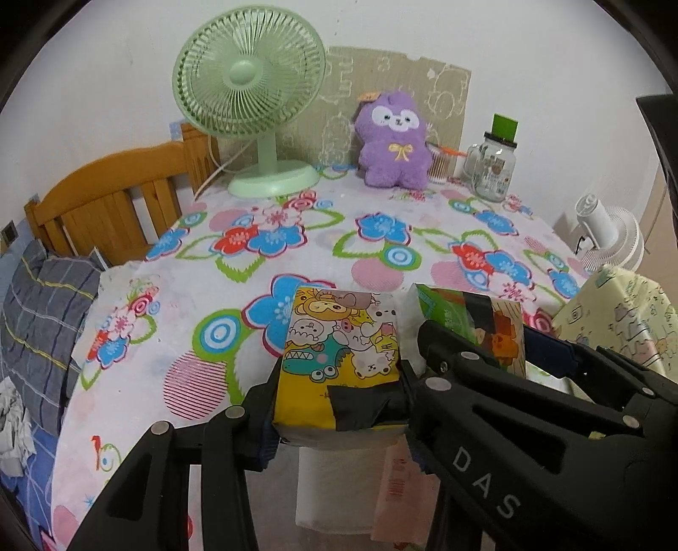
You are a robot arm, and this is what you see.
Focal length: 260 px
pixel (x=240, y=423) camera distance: 7.0 centimeters
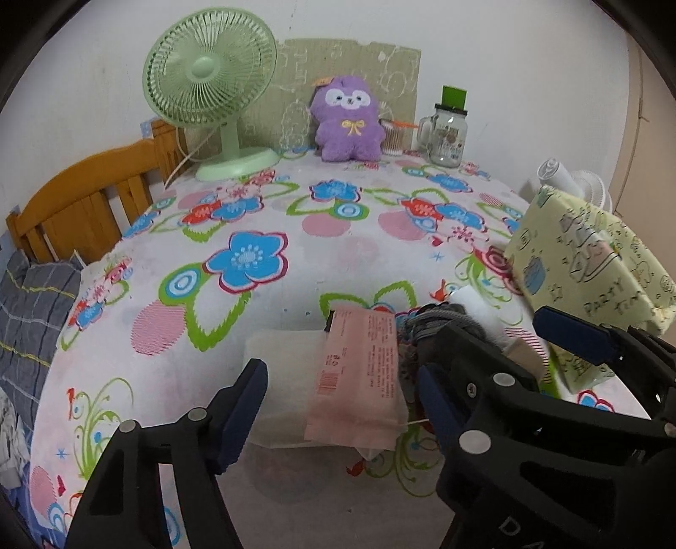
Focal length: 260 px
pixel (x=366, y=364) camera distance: 12.8 centimeters
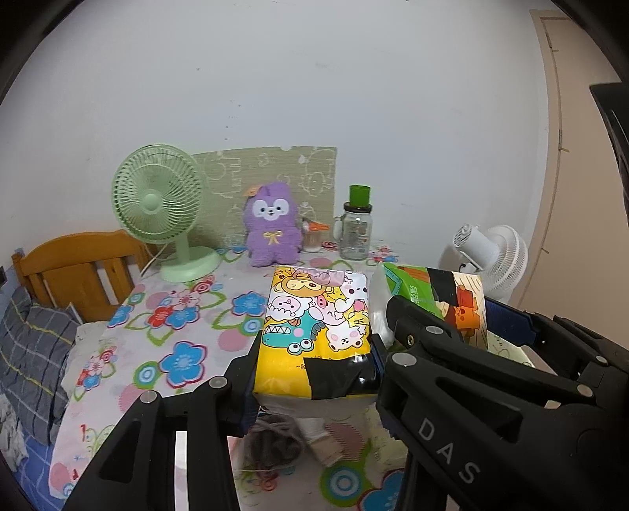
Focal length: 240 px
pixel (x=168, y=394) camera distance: 26.5 centimeters
